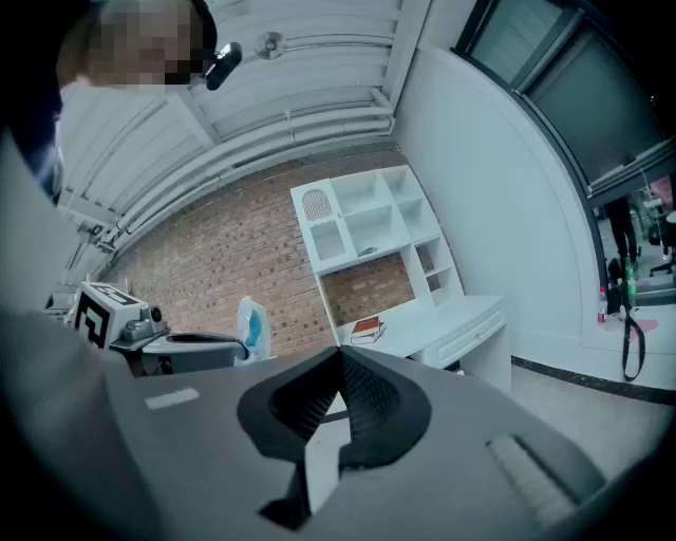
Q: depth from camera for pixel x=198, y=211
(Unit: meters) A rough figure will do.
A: 1.36 meters
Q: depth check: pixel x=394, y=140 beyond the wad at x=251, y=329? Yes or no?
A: yes
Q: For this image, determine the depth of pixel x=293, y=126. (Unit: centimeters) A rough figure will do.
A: 105 centimeters
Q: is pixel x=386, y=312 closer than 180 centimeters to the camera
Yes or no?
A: yes
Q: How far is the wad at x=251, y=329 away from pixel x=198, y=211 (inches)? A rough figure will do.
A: 80 inches
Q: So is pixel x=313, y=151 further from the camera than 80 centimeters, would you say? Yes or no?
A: yes
